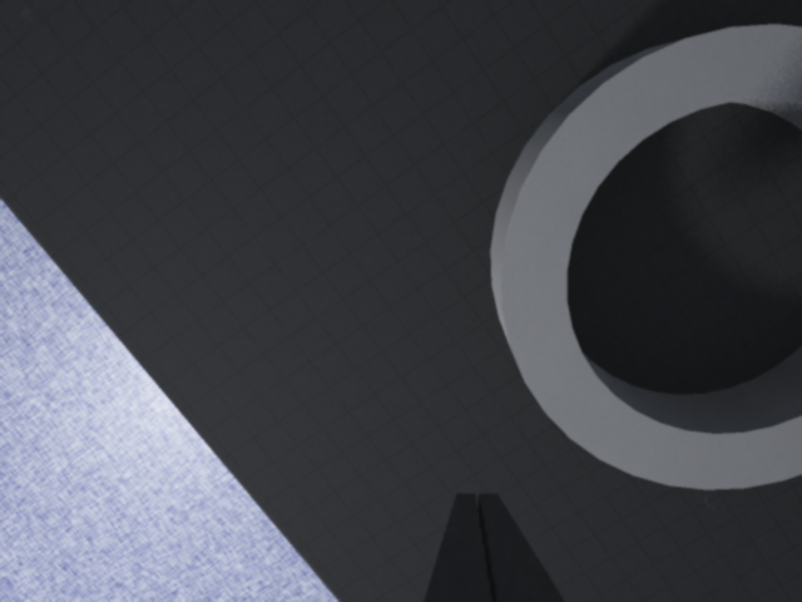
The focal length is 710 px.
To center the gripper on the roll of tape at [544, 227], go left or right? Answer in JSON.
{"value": "right"}

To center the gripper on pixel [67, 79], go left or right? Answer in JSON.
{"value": "left"}

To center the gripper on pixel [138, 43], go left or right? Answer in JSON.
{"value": "left"}

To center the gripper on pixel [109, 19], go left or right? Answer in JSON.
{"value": "left"}

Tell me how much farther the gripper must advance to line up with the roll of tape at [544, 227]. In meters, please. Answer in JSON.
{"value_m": 0.03}

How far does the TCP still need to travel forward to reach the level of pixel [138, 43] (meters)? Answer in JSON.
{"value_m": 0.05}

